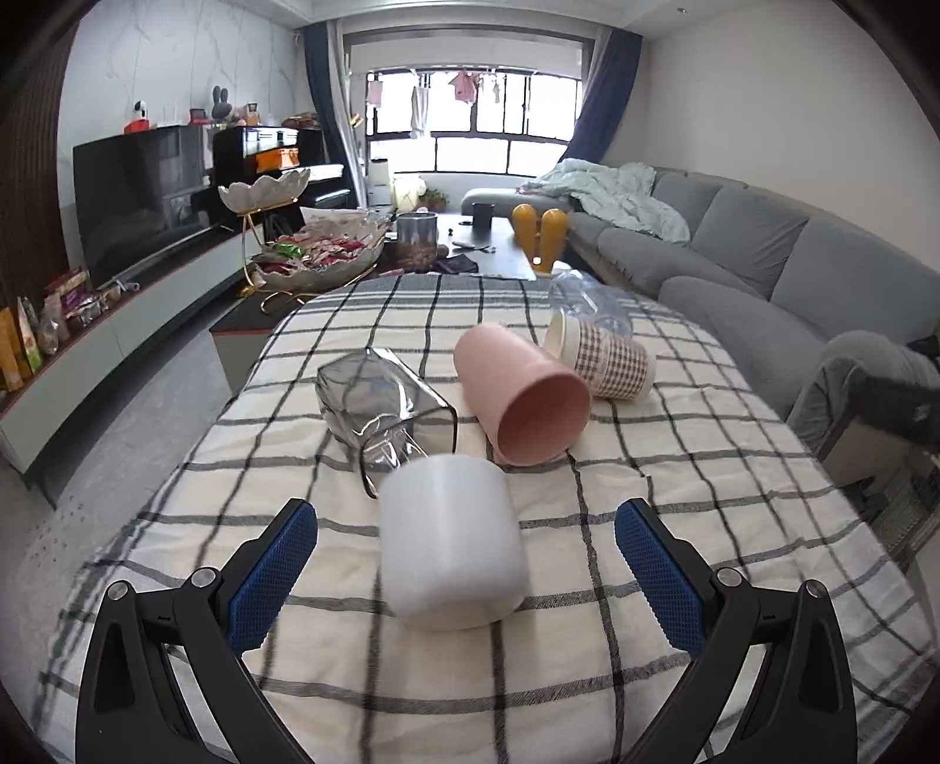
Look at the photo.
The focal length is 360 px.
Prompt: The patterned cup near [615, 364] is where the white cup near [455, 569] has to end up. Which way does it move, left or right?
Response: right

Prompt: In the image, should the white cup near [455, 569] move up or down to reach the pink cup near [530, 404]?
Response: up

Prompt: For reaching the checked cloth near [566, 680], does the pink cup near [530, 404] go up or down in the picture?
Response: down

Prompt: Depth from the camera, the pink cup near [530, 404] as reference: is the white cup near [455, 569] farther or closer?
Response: closer

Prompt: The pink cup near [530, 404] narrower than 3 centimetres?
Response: no

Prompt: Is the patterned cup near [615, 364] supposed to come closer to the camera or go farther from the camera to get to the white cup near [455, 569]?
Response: closer

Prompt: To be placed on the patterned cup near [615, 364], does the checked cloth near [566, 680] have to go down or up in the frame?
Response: up

